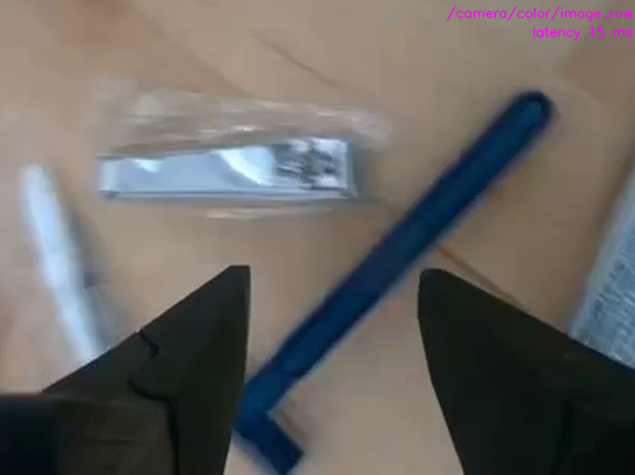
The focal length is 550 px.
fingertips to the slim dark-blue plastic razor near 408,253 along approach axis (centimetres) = 1.8
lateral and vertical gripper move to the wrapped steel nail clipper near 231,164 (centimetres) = left 2.7 / up 1.2
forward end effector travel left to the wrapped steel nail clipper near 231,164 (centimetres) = 4.1
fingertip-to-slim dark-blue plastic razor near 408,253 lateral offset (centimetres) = right 1.6
